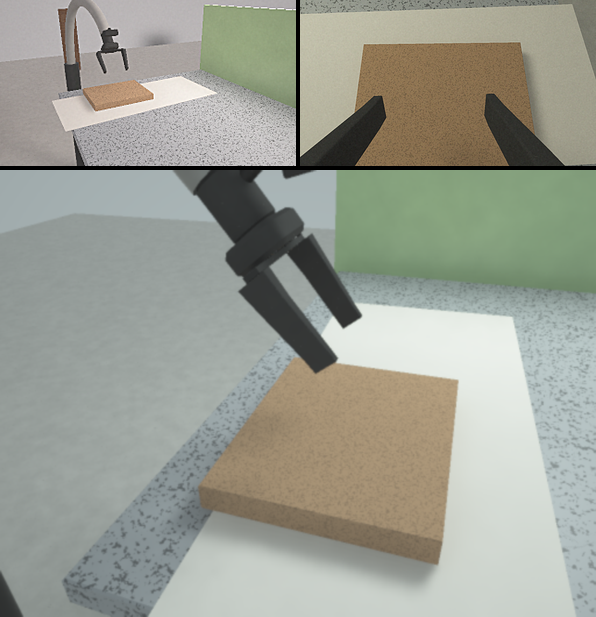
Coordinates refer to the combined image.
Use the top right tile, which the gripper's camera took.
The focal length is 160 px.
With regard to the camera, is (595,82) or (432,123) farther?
(595,82)

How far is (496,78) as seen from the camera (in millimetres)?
245

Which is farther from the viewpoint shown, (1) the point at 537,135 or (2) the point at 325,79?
(2) the point at 325,79

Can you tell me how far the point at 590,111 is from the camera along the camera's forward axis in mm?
259

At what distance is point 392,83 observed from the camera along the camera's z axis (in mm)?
242

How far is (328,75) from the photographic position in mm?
272

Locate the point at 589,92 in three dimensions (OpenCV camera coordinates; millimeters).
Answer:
(237, 16, 268)

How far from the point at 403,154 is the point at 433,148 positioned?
40mm

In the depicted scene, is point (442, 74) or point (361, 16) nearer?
point (442, 74)

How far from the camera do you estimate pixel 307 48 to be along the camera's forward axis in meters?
0.285

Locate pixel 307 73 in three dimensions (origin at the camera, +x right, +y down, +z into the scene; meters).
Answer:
(-0.239, -0.016, 0.272)

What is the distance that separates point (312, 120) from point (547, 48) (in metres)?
0.413

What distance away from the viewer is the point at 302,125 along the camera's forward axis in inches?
9.82

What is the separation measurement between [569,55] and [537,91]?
9.5 centimetres

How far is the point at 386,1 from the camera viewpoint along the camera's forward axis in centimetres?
31.4

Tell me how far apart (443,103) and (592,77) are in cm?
26.2

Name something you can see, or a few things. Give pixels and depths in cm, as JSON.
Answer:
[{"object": "box", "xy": [440, 101], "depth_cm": 23.5}]

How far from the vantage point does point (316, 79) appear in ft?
0.884
